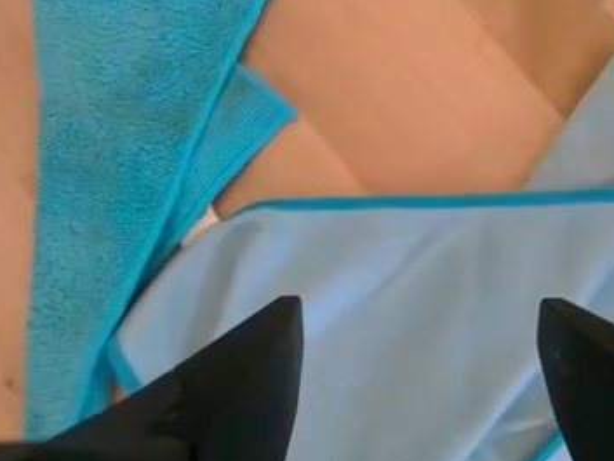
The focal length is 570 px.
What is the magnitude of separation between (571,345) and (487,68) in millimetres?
200

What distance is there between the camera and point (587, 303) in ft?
0.777

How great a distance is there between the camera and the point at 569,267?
0.788ft

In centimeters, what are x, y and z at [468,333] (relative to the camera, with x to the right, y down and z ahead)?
(7.4, 4.7, 25.1)

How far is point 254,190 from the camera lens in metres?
0.285

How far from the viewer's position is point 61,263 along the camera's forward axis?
1.010ft

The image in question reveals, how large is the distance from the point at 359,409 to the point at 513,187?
0.412ft

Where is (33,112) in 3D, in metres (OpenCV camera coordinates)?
(-0.145, -0.064, 0.322)

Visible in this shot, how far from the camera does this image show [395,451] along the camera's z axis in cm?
25.6

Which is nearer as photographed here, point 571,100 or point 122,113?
point 571,100

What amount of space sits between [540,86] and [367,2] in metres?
0.094

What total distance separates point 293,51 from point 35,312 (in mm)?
189

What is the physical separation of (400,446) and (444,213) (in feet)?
0.357

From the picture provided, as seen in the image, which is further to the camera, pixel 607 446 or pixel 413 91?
pixel 413 91

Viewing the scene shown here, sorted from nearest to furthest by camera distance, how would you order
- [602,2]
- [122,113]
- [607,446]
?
[607,446], [602,2], [122,113]

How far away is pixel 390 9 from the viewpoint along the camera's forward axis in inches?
10.75

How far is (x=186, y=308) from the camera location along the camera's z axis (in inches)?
11.36

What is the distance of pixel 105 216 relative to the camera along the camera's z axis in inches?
11.87

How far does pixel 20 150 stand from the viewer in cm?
32.2

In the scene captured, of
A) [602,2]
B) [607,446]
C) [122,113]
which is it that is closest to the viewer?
[607,446]

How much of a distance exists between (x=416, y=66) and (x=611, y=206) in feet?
0.363

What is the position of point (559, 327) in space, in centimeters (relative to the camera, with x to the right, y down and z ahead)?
(4.3, 1.7, 9.2)
